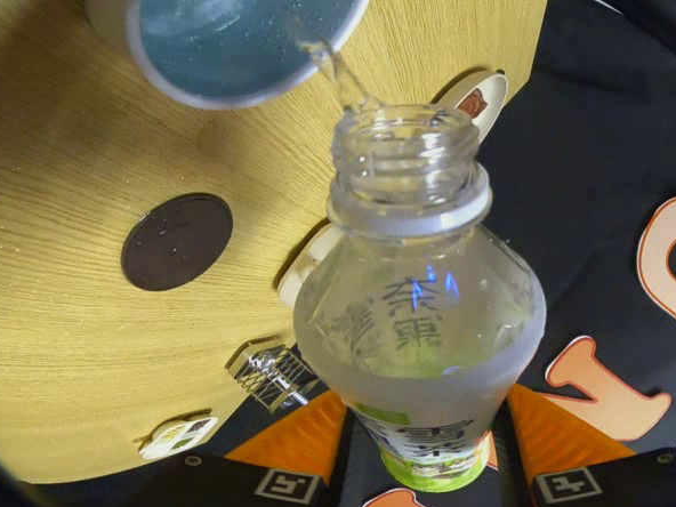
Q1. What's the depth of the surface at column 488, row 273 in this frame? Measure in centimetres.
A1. 7.6 centimetres

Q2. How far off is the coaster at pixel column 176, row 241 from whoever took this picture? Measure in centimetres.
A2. 28.8 centimetres

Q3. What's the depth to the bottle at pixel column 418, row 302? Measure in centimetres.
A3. 7.5 centimetres

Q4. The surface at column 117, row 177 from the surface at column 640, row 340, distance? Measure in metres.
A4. 0.803 metres

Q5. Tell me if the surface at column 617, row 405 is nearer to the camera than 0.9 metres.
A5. yes

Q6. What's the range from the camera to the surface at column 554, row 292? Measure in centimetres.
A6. 58.5 centimetres

